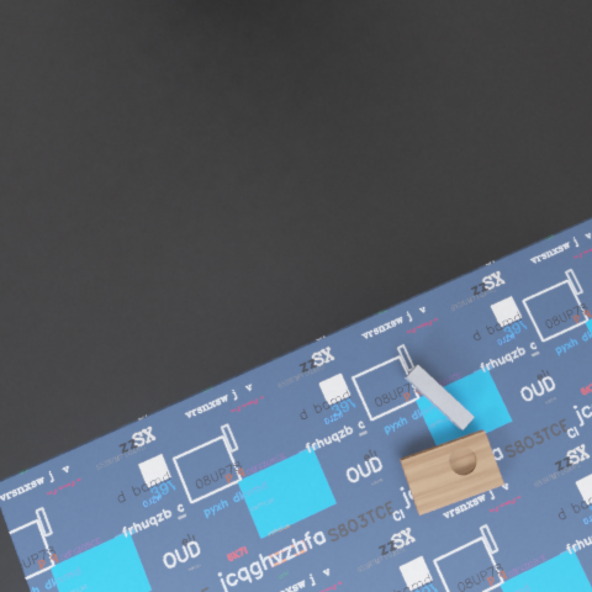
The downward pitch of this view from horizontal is 81 degrees.
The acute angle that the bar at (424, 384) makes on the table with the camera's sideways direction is 44 degrees.
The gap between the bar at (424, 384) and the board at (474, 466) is 0.008 meters.
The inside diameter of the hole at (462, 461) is 0.024 meters.
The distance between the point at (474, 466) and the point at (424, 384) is 0.085 meters.
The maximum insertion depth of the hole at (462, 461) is 0.005 meters.
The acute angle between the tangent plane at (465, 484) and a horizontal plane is 0 degrees.
